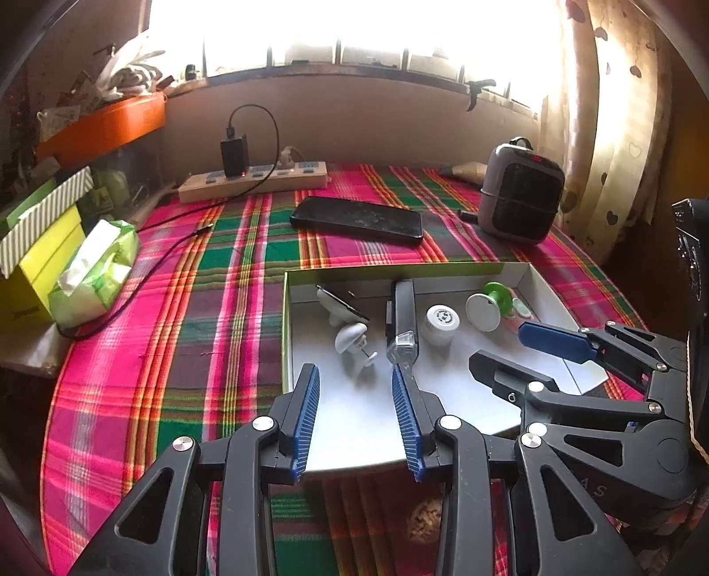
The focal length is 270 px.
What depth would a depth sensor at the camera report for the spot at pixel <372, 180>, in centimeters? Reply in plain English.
I'd estimate 45.0 cm.

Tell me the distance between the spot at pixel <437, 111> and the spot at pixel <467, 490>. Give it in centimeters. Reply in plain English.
Around 64.0 cm.

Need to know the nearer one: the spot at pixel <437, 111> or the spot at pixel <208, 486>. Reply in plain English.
That would be the spot at pixel <208, 486>.

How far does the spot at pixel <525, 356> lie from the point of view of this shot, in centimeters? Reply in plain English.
That's 19.9 cm.

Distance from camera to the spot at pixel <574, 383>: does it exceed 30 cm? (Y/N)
N

